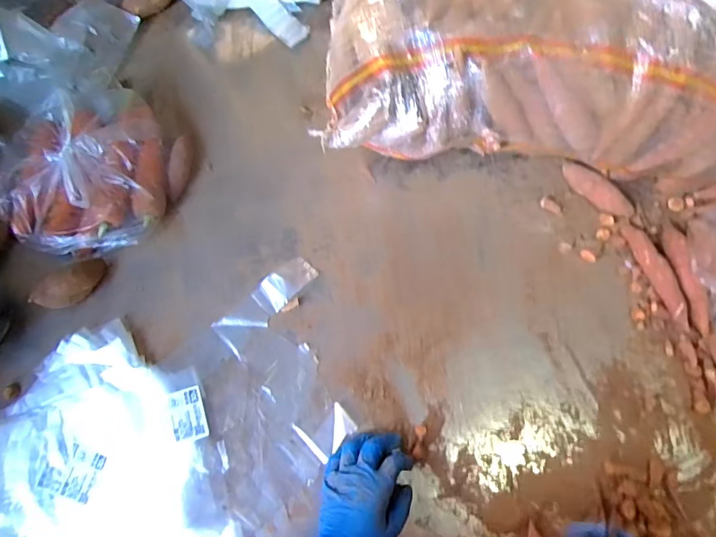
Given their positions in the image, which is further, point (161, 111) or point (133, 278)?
point (161, 111)

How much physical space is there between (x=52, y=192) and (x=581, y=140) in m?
0.66

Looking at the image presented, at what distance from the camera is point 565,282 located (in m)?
0.63

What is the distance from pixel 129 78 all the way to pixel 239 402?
0.53m

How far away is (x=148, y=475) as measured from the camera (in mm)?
477

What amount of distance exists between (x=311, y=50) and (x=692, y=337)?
660 mm

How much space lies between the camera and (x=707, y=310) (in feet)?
1.95

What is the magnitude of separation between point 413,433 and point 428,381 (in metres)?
0.07

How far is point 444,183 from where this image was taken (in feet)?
2.20

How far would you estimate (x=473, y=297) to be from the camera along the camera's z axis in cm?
61.2

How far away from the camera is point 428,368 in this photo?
571mm

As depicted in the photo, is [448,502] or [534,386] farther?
[534,386]

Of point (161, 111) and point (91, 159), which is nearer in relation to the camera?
point (91, 159)

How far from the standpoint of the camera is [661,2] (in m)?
0.51

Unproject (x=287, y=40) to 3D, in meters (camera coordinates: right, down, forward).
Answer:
(-0.116, -0.369, 0.736)

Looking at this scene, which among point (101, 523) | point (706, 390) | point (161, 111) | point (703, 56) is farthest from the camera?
point (161, 111)

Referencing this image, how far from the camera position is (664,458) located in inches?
21.83

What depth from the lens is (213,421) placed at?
0.51m

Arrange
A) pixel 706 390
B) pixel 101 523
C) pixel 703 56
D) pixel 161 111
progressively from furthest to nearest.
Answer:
pixel 161 111 > pixel 706 390 > pixel 703 56 > pixel 101 523

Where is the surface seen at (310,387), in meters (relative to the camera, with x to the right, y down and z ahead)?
(-0.058, 0.143, 0.547)

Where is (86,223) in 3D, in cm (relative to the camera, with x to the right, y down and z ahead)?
(-34.0, -5.7, 54.4)

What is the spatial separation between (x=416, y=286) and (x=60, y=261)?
1.530 feet

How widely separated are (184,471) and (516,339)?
1.391ft
